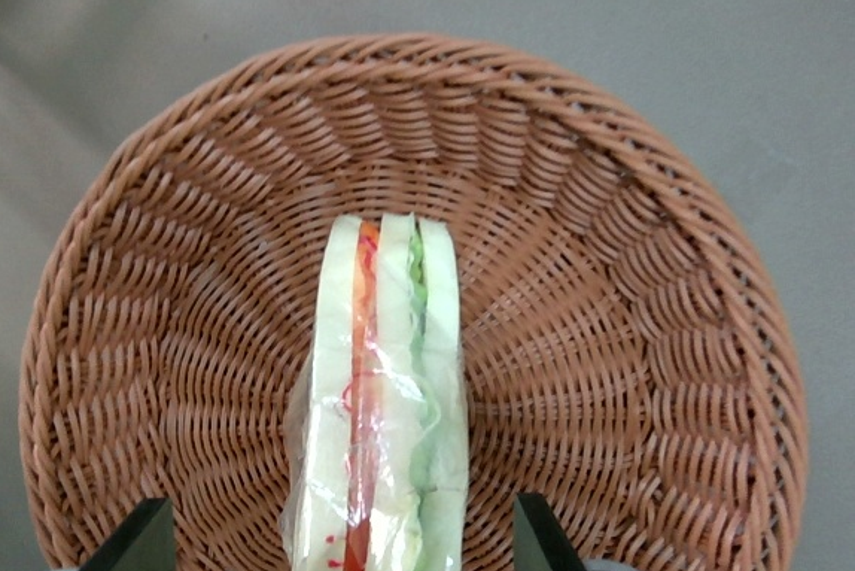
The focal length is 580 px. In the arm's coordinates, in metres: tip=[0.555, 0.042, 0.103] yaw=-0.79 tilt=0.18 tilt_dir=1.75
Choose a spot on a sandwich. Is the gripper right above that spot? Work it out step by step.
Sandwich: pixel (383, 448)
Going straight down, the gripper lands at: (340, 477)
Gap right in the picture ≈ 0.011 m
Gap up in the picture ≈ 0.007 m
Picture right, in the arm's axes = (cos(yaw), sin(yaw)) = (cos(-0.79), sin(-0.79)) = (0.704, -0.710)
Picture up, in the arm's axes = (-sin(yaw), cos(yaw)) = (0.710, 0.704)
Move = gap right × picture right + gap up × picture up = 0.011 × (0.704, -0.710) + 0.007 × (0.710, 0.704) = (0.013, -0.003) m
New position = tip + move = (0.555, 0.042) + (0.013, -0.003) = (0.568, 0.039) m
Distance to move = √(0.013² + (-0.003)²) = 0.013 m
Lined up (within 0.02 m)? 0.013 < 0.02, so yes
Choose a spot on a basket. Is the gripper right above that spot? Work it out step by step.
Basket: pixel (172, 313)
Going straight down, the gripper lands at: (340, 477)
Gap right in the picture ≈ -0.102 m
Gap up in the picture ≈ 0.036 m
Picture right, in the arm's axes = (cos(yaw), sin(yaw)) = (cos(-0.79), sin(-0.79)) = (0.704, -0.710)
Picture up, in the arm's axes = (-sin(yaw), cos(yaw)) = (0.710, 0.704)
Move = gap right × picture right + gap up × picture up = -0.102 × (0.704, -0.710) + 0.036 × (0.710, 0.704) = (-0.046, 0.098) m
New position = tip + move = (0.555, 0.042) + (-0.046, 0.098) = (0.509, 0.140) m
Distance to move = √((-0.046)² + 0.098²) = 0.108 m
Lined up (within 0.02 m)? 0.108 ≥ 0.02, so no
